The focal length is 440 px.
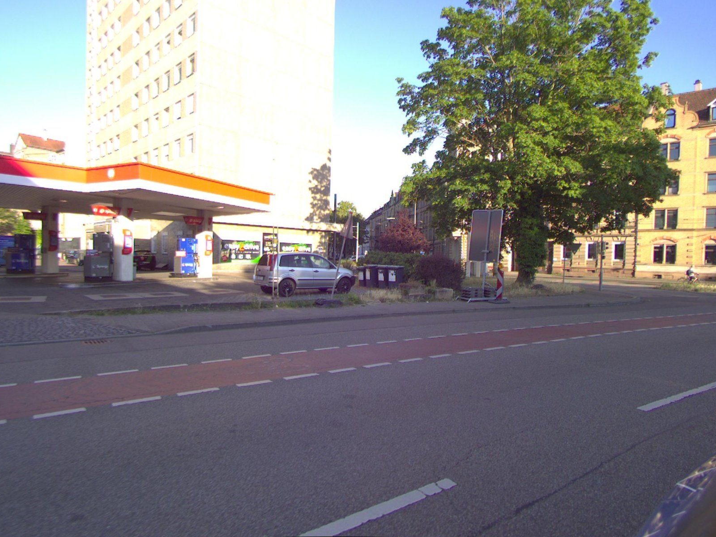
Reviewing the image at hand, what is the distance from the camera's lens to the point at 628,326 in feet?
38.3

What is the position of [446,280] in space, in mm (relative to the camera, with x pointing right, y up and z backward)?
(3638, -469, -18535)

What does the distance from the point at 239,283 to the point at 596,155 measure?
17556 millimetres

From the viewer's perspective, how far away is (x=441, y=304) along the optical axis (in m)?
15.7

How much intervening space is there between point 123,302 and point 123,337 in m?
4.41

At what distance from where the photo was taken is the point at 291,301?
13.6 m

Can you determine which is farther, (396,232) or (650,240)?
(650,240)

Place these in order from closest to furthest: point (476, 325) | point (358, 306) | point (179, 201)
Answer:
point (476, 325) → point (358, 306) → point (179, 201)

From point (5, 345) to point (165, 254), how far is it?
28.0 m

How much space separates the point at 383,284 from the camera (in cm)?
1970

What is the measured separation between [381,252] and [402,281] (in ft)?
13.6

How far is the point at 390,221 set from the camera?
2600 centimetres

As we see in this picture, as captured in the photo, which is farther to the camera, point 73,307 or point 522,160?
point 522,160

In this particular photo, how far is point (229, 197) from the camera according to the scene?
1977 centimetres

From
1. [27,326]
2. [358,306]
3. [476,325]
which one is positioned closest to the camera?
[27,326]

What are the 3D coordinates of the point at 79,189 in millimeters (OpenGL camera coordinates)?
(-10760, 2945, -16608)

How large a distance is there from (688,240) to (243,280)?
46.3 meters

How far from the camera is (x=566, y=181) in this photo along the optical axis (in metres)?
22.5

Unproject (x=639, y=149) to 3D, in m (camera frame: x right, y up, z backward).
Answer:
(11.61, 4.75, -19.00)

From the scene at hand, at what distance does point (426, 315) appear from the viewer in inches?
525

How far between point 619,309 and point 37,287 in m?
21.6

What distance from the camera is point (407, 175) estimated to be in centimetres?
2661

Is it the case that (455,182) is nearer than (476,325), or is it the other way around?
(476,325)
